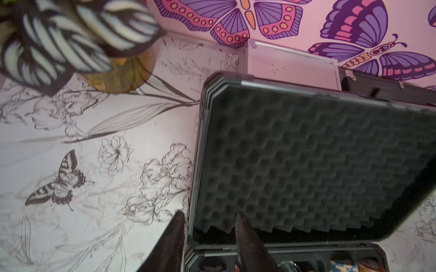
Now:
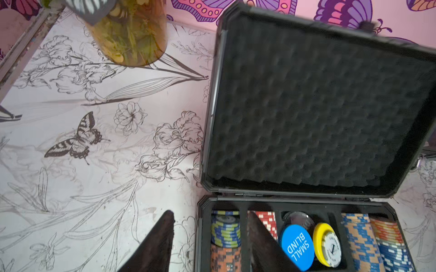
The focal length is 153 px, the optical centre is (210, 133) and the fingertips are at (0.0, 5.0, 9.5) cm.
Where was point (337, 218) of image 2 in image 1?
[326, 265]
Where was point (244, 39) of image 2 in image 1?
[234, 104]
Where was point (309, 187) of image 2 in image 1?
[300, 235]
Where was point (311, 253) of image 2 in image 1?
out of view
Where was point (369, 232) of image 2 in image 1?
out of view
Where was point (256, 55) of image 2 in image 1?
[247, 119]
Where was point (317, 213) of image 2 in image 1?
[306, 261]
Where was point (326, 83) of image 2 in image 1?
[328, 141]
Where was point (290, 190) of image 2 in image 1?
[280, 241]
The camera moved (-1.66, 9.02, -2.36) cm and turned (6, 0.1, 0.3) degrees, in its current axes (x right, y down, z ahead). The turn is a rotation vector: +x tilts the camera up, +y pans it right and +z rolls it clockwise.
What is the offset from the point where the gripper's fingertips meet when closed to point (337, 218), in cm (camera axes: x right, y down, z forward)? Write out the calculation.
Match in image 1: (326, 265)
Lens distortion: small
Corrected for the turn = (326, 265) rotated by (-6, -0.1, -0.3) degrees = (339, 295)
Parallax in y = 295 - 218 = 77 px
Pixels from centre = 295 - 133 = 162 px
Depth = (focal length * move down - pixels from centre * move ahead) / parallax = (153 * 9.02 - 162 * (-2.36)) / 77 = (1380.06 - (-382.32)) / 77 = 1762.38 / 77 = 22.9 cm
Right of the camera: about 19.1 cm
Down from the camera: about 12.1 cm
Offset = (right, down, depth) - fingertips = (19.1, 12.1, 22.9) - (0.0, 5.0, 9.5) = (19.1, 7.1, 13.4) cm
Between the fingers? no
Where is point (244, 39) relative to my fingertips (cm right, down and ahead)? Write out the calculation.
Match in image 1: (234, 104)
Lens distortion: small
Corrected for the turn = (234, 104) rotated by (-6, -0.1, -0.3) degrees = (233, 120)
Parallax in y = 120 - 39 = 81 px
Pixels from centre = 120 - 133 = -13 px
Depth = (focal length * move down - pixels from centre * move ahead) / parallax = (153 * 9.02 - (-13) * (-2.36)) / 81 = (1380.06 - 30.68) / 81 = 1349.38 / 81 = 16.7 cm
Right of the camera: about 3.7 cm
Down from the camera: about -9.6 cm
Offset = (right, down, depth) - fingertips = (3.7, -9.6, 16.7) - (0.0, 5.0, 9.5) = (3.7, -14.6, 7.2) cm
Between the fingers? no
